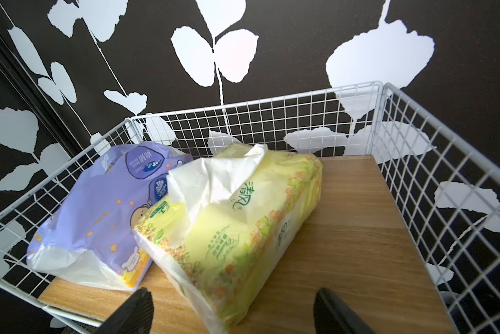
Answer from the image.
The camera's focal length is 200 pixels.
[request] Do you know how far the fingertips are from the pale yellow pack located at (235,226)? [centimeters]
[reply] About 3.3 cm.
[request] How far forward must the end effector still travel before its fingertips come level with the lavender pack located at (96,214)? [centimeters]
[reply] 5.0 cm.
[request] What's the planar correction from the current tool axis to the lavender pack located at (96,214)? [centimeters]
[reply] Move 9.3 cm to the left and 0.8 cm up to align with the lavender pack located at (96,214).
